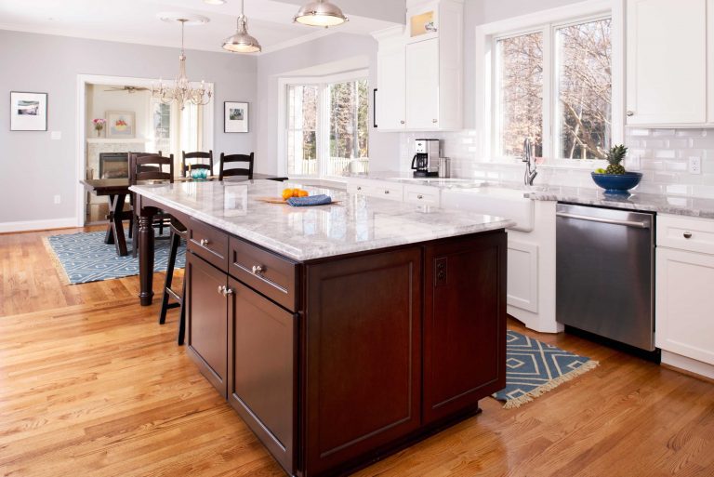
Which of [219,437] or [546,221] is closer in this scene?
[219,437]

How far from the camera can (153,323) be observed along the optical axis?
3713 millimetres

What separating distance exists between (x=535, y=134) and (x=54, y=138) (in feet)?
20.6

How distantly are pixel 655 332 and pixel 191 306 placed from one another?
2482mm

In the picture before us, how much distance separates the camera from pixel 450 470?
6.68ft

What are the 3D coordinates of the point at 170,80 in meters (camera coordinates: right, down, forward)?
(-2.74, -2.32, 8.02)

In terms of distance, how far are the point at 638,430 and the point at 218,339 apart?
6.12 ft

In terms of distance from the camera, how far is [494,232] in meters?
2.32

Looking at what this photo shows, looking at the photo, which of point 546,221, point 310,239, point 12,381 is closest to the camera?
point 310,239

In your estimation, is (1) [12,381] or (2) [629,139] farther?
(2) [629,139]

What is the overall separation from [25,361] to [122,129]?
22.8 feet

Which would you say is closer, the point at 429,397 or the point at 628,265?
the point at 429,397

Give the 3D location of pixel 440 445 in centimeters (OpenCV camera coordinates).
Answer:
(34, 84, 221)

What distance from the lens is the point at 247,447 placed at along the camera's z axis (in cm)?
219

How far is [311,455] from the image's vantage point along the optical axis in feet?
6.08

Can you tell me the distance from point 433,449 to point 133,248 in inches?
177

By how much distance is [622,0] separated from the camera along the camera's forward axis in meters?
3.54

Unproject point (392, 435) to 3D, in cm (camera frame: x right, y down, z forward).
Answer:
(14, 75, 207)

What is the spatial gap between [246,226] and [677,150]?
9.19 ft

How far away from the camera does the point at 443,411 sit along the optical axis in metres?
2.24

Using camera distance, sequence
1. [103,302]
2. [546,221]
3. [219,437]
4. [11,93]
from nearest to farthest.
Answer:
[219,437] < [546,221] < [103,302] < [11,93]

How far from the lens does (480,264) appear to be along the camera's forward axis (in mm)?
2273

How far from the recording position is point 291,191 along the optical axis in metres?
3.01
